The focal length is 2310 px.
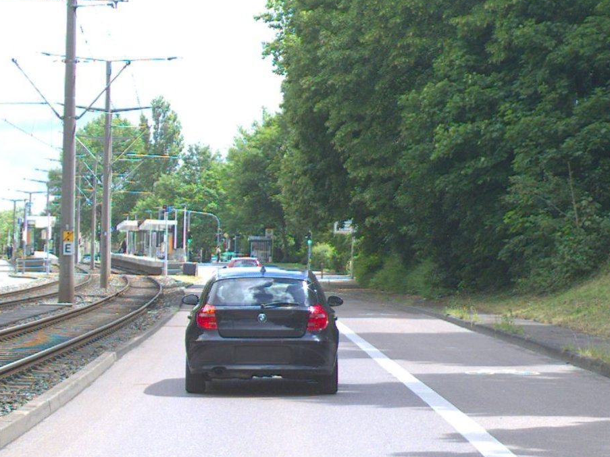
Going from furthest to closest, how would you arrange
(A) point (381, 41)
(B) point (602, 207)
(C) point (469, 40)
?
1. (A) point (381, 41)
2. (C) point (469, 40)
3. (B) point (602, 207)

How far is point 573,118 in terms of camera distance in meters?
60.1

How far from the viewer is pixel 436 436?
20.0m

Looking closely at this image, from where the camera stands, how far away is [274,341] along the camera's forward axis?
24.8 meters

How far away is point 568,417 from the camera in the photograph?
2230 cm

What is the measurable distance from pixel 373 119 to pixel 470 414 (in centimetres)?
4881

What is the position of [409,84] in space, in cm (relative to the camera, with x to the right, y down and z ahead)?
(317, -432, 7001)

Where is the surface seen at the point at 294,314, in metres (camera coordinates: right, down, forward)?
(-0.11, 0.91, 24.74)

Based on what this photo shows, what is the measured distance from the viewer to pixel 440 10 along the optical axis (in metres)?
67.0

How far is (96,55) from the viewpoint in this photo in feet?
230

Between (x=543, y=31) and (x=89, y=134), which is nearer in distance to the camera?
(x=543, y=31)

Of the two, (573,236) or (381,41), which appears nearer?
(573,236)

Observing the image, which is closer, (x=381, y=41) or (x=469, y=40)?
(x=469, y=40)

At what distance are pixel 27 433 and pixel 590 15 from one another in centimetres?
4597

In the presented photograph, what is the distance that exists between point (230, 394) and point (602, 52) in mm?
36926

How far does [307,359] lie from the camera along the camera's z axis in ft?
80.5

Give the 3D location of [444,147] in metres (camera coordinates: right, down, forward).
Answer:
(3.97, -2.28, 65.57)

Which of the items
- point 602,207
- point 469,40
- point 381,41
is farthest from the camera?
point 381,41

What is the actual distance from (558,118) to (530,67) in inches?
180

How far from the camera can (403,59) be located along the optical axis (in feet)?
228

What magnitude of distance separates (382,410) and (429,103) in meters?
43.0

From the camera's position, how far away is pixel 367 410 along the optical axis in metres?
23.3

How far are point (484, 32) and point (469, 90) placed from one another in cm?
168
